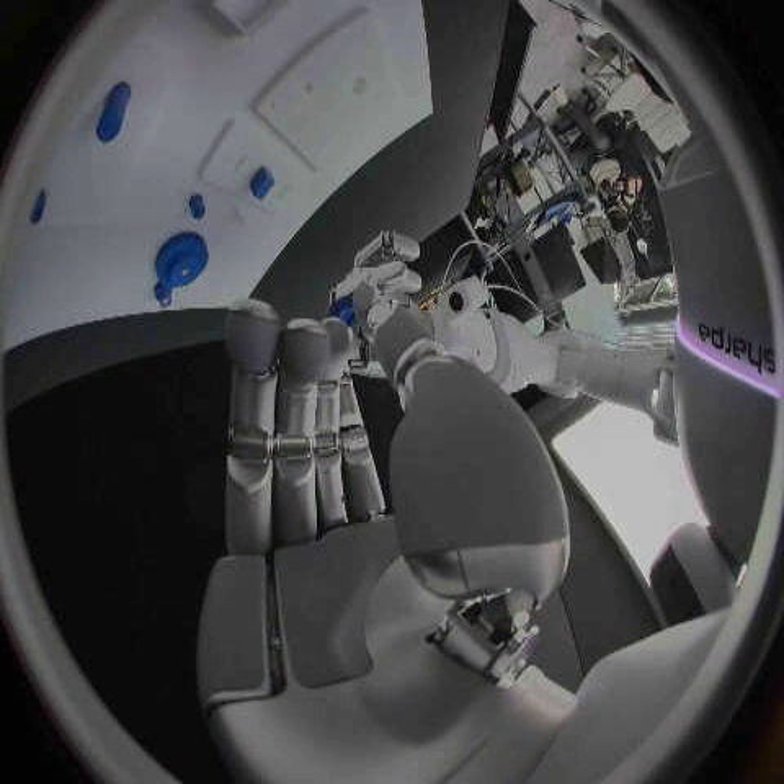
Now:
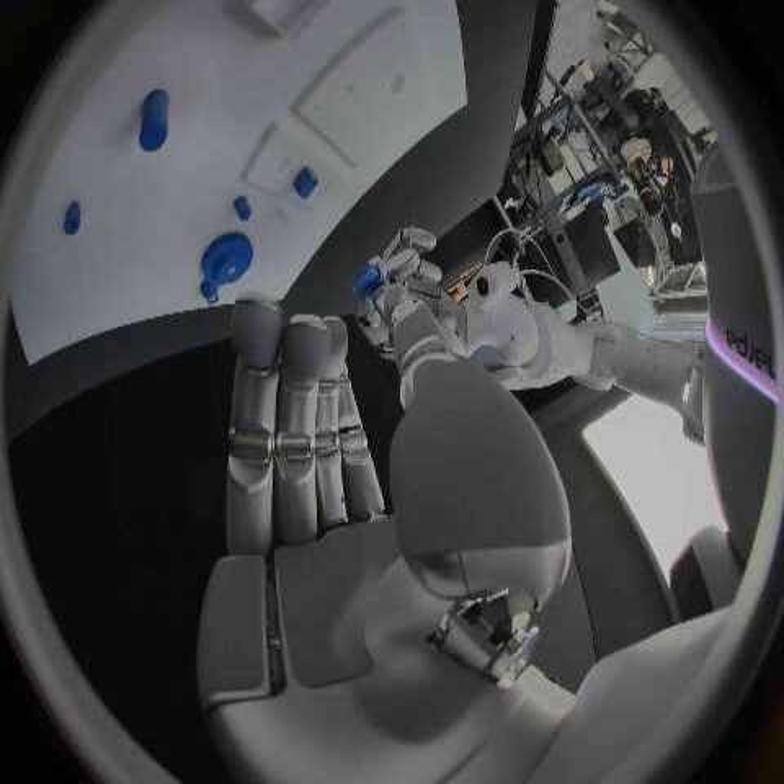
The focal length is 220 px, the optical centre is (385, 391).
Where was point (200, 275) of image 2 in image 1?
[153, 276]
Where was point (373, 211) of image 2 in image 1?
[335, 219]
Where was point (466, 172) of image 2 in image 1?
[432, 184]
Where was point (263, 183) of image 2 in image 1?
[219, 182]
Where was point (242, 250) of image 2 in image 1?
[197, 252]
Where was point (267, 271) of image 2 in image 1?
[224, 275]
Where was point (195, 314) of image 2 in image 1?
[150, 316]
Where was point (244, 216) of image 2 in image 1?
[198, 215]
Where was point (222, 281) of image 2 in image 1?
[176, 283]
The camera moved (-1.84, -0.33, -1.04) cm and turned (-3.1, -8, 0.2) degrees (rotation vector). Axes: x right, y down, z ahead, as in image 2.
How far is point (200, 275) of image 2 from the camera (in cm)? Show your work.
Same point in image 1: (153, 276)
Lens distortion: too large to triangulate
Depth by eye ≈ 18.2 cm
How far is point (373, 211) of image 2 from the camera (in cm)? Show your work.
Same point in image 1: (335, 219)
Lens distortion: too large to triangulate
Depth by eye ≈ 32.2 cm
